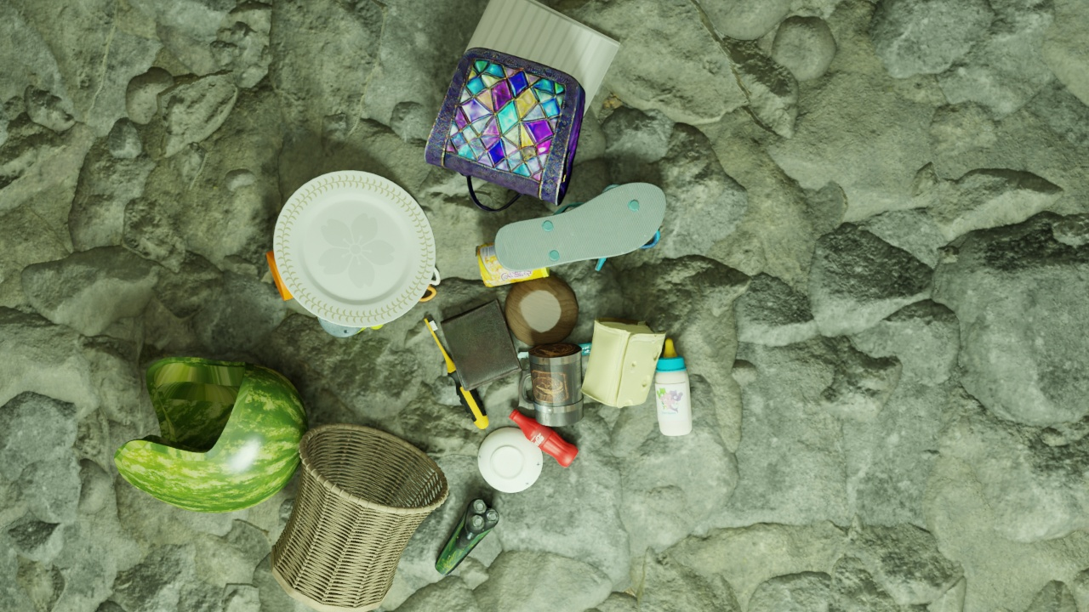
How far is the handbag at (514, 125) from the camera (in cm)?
114.8
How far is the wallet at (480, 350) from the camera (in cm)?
120.8
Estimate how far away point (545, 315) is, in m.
1.190
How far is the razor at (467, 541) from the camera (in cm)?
122.3
